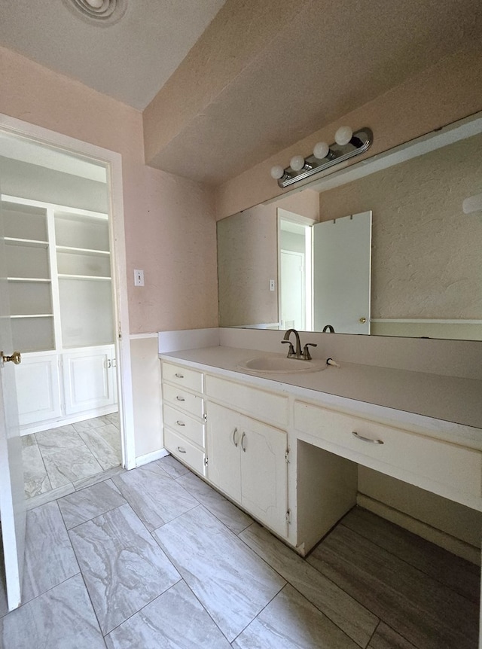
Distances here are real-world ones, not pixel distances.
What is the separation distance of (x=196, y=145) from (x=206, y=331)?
129 cm

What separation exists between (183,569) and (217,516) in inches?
12.2

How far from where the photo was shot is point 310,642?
33.8 inches

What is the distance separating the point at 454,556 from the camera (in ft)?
3.76

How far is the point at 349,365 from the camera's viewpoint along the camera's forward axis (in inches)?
54.1

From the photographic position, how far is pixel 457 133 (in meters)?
1.08

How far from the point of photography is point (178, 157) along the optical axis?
1742 millimetres

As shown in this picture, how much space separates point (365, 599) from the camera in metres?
0.99

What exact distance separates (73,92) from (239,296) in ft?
5.23

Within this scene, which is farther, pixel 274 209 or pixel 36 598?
pixel 274 209

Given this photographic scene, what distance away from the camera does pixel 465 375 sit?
1.08 m

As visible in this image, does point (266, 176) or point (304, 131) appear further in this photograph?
point (266, 176)

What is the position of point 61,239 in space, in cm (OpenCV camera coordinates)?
(-181, -86, 267)

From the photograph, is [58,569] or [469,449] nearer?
[469,449]

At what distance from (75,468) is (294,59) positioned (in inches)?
102

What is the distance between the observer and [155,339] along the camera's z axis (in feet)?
6.32

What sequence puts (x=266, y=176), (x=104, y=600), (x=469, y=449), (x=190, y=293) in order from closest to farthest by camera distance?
1. (x=469, y=449)
2. (x=104, y=600)
3. (x=266, y=176)
4. (x=190, y=293)

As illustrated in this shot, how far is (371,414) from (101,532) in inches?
55.8

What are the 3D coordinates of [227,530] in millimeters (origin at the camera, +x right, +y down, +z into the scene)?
(-65, 1013, 1306)

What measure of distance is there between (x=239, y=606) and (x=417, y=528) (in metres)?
0.89

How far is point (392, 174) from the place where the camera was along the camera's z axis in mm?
1273

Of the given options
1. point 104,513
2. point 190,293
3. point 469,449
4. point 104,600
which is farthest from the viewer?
point 190,293

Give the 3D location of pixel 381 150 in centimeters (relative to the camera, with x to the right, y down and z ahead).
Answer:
(66, -82, 125)
